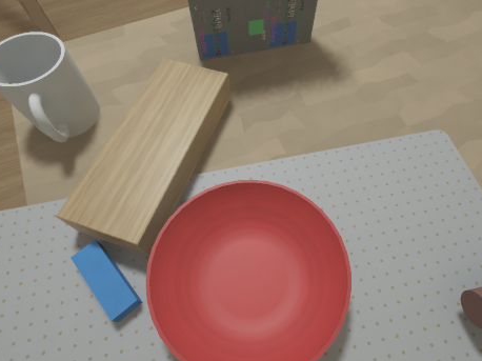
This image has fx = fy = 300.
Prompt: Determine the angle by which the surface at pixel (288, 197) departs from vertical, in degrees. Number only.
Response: 32

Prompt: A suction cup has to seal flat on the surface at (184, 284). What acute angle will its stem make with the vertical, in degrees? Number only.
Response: 36

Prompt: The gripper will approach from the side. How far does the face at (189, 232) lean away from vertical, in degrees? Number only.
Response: 44

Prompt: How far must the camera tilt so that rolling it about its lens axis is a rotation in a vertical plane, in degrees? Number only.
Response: 60

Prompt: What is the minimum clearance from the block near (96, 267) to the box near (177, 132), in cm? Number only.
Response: 0.4

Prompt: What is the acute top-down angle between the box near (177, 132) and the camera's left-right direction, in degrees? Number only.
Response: 70

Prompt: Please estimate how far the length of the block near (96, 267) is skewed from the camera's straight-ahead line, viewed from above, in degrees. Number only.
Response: 36

